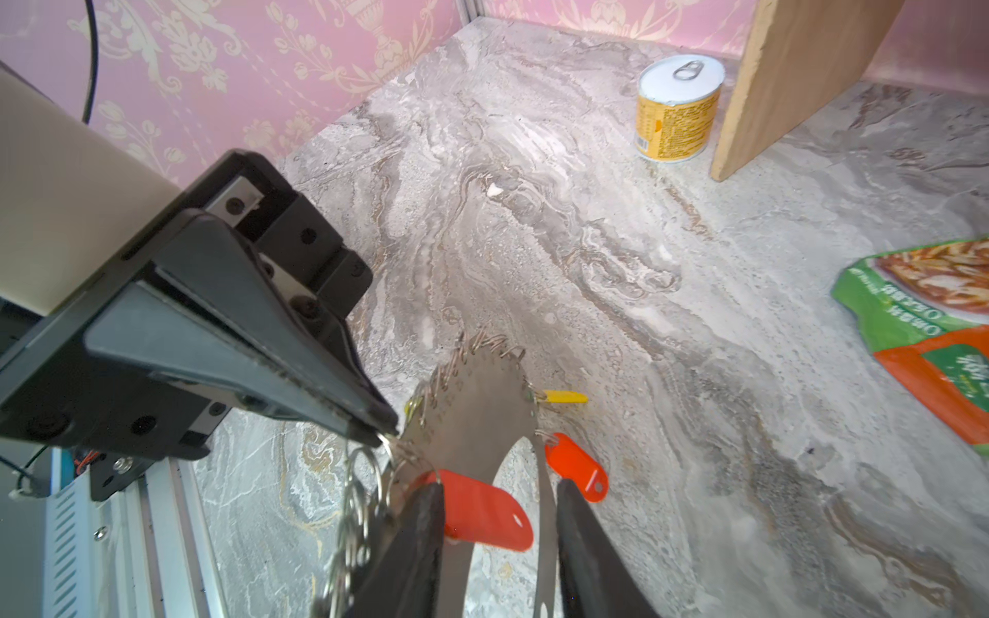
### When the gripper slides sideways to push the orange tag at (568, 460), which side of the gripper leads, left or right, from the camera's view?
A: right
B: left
A

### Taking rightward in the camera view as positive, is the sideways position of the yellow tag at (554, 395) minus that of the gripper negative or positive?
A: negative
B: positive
B

